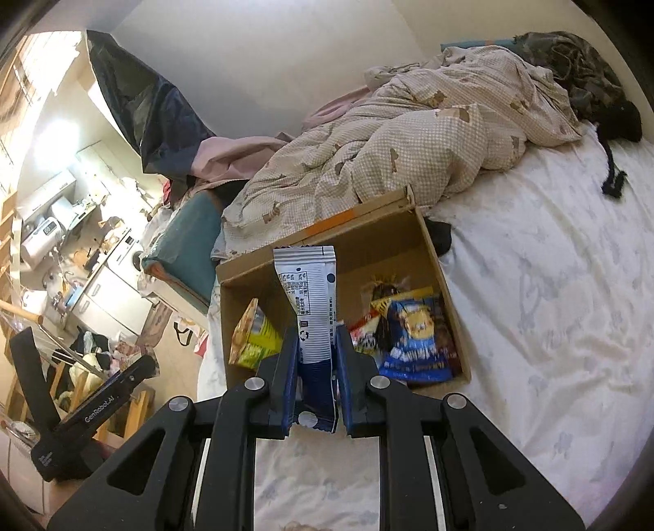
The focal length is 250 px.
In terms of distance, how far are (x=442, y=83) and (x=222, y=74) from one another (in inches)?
57.23

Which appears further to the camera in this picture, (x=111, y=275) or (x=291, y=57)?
(x=111, y=275)

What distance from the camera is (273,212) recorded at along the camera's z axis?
2.310 ft

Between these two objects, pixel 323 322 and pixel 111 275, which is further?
pixel 111 275

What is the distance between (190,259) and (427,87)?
79.6 cm

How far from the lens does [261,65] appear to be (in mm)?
1166

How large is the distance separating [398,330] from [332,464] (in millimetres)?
191

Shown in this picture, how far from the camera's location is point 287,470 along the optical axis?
26.3 centimetres

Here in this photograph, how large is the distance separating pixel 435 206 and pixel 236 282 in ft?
1.255

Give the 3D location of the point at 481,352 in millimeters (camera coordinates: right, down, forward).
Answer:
(189, 93, 233)

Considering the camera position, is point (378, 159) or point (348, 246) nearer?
point (348, 246)

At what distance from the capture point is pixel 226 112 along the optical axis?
136.1 centimetres

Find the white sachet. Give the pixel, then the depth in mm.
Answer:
(313,315), 106 mm

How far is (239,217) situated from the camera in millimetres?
804

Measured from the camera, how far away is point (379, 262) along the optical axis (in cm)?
34.8

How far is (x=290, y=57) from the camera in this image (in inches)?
45.18

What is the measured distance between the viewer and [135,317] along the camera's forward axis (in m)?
2.203

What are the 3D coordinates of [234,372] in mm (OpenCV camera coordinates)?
(-110, 136, 308)
